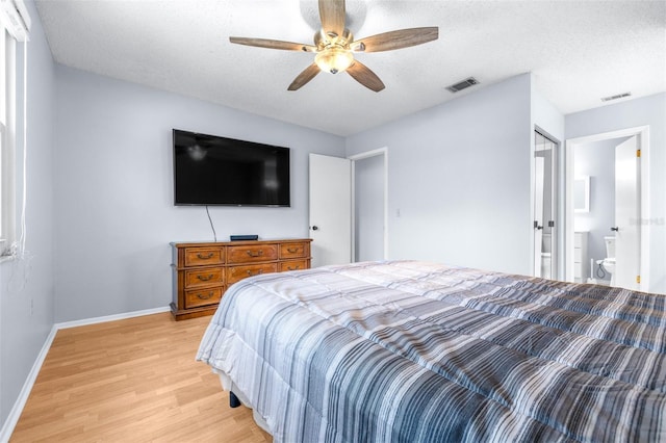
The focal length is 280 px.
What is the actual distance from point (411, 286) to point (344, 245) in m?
3.27

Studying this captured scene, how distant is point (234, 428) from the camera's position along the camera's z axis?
1388mm

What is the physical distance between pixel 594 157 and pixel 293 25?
5378 millimetres

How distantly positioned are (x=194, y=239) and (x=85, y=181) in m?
1.13

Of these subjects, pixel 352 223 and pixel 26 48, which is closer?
pixel 26 48

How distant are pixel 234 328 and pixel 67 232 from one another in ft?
8.07

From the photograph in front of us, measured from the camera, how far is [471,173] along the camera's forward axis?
313cm

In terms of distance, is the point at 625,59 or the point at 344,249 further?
the point at 344,249

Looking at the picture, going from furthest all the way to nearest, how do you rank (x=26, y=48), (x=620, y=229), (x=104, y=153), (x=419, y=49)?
(x=620, y=229) → (x=104, y=153) → (x=419, y=49) → (x=26, y=48)

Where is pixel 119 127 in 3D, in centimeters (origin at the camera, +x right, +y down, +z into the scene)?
(-219, -97, 288)

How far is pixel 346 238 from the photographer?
471 centimetres

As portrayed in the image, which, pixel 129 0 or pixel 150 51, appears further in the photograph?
pixel 150 51

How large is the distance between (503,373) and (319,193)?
387 cm

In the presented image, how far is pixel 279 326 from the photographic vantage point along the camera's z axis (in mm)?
1023

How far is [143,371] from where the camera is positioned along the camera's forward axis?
1901 mm

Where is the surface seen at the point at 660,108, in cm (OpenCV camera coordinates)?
(349, -120, 300)

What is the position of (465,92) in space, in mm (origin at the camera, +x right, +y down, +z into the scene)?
(1460, -1425, 3096)

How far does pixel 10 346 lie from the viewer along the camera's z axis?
1434mm

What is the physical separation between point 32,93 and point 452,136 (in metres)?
3.68

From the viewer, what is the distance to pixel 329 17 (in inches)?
64.5

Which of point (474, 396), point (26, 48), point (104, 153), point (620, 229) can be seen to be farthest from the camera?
point (620, 229)

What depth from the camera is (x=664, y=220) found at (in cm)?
297

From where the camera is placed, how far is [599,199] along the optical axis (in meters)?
4.65
